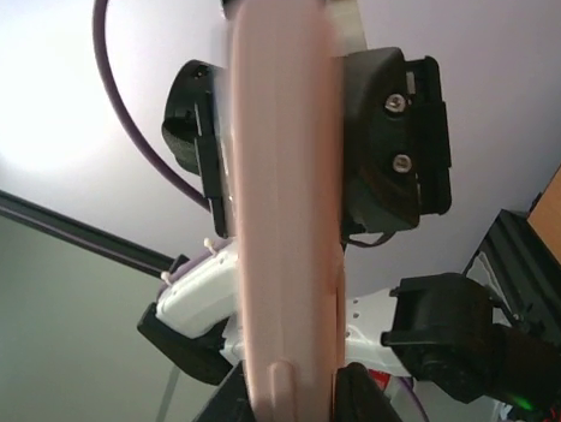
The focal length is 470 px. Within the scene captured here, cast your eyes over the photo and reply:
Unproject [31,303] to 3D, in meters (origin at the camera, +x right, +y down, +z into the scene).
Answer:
(-0.495, 0.185, 0.943)

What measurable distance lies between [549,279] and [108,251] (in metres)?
0.659

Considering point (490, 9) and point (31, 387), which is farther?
point (31, 387)

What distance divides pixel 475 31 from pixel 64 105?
590mm

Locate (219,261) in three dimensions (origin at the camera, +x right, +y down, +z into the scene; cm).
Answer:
(-5.1, 4.2, 39.5)

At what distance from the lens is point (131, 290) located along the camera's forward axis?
0.884 metres

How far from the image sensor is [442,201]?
0.635ft

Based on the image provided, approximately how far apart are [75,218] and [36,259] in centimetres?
16.3

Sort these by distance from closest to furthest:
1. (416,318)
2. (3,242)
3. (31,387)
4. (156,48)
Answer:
(416,318), (156,48), (3,242), (31,387)

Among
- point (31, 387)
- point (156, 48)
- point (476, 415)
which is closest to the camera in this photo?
point (476, 415)

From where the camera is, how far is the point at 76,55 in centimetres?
68.4

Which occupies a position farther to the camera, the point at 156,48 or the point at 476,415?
the point at 156,48

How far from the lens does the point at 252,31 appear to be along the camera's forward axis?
0.207 ft

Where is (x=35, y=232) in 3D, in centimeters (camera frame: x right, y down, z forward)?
(-44.8, 4.0, 86.8)

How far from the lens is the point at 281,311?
0.072 meters

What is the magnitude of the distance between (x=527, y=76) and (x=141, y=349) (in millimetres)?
824

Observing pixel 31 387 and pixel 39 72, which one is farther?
pixel 31 387

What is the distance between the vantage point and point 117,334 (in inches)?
36.90

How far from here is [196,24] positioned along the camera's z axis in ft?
2.112

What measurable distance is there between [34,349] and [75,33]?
2.206 ft

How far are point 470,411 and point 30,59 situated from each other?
2.487 feet

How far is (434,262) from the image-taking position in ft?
2.334

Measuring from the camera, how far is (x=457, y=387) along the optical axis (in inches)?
14.59
